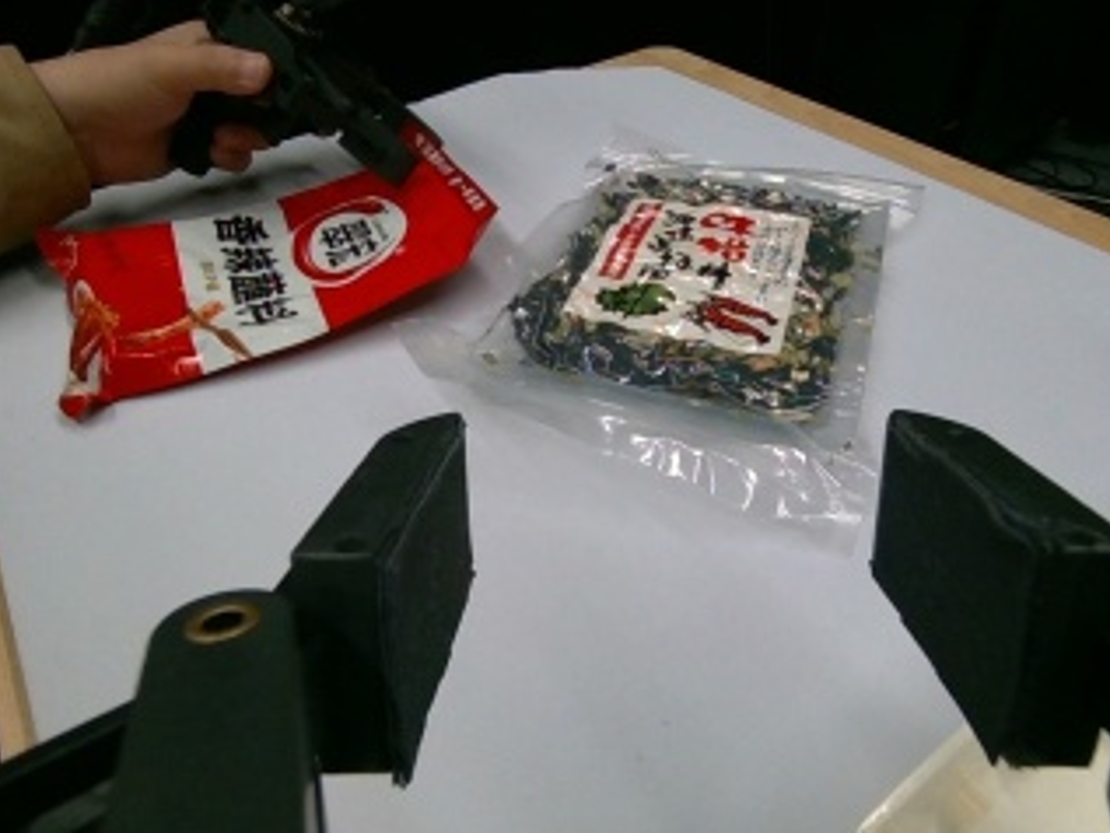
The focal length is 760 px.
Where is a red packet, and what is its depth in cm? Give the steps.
Position in the image: (197, 292)
Endpoints: (75, 321), (495, 212)
Apparent size = √((495 − 75)² + (321 − 212)²) = 434 px
Actual size ≈ 20.0 cm
Distance from the camera = focal length × actual size / apparent size = 760 × 20.0 / 434 = 35.0 cm
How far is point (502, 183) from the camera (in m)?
0.477
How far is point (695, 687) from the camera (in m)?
0.235
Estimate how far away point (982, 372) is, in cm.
33.8
